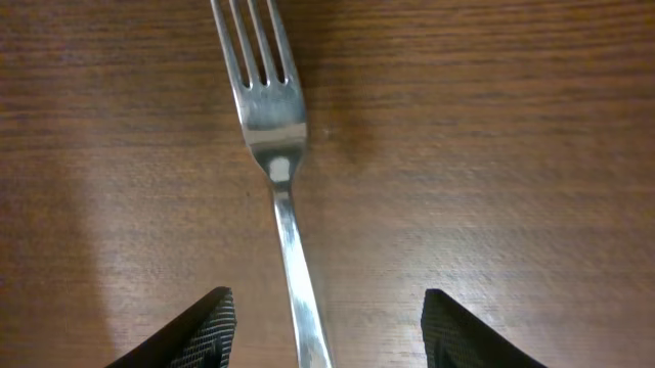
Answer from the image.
What is the remaining forward travel for the fingers to reach the small fork at (269, 102)? Roughly 5.3 centimeters.
What planar nudge makes the fingers point straight at the small fork at (269, 102)? Adjust 2.1 centimeters left and 4.7 centimeters up.
